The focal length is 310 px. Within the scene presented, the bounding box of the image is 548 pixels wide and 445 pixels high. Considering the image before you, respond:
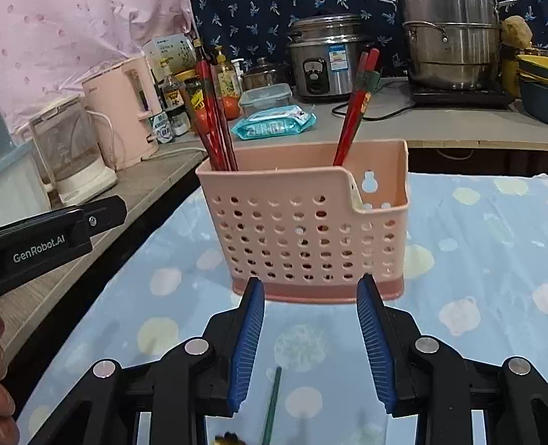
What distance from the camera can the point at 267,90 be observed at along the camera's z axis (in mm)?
871

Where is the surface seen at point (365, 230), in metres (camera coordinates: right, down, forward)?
(0.076, 0.007, 0.258)

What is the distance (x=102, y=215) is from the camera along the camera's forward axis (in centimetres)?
16.4

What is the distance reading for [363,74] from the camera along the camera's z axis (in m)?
0.235

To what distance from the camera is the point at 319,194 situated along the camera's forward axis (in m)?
0.247

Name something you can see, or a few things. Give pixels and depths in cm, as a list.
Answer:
- rice cooker (329, 55): 76.9 cm
- green chopstick (265, 442): 20.3 cm
- pink perforated utensil basket (308, 223): 26.5 cm
- steel steamer (451, 29): 54.0 cm

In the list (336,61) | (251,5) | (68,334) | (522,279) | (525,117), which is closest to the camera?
(522,279)

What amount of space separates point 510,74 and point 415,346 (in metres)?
0.962

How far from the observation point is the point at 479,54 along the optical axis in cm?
56.0

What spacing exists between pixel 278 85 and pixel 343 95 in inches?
8.33

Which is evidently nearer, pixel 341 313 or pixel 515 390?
pixel 515 390

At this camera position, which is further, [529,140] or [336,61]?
[336,61]

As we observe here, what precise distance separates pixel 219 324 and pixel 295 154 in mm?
230

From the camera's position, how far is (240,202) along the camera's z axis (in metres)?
0.274

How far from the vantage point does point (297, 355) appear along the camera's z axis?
0.265 m

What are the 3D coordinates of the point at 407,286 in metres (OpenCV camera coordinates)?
(0.135, 0.067, 0.300)

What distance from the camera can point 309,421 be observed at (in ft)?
0.694

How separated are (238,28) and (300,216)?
1.142 metres
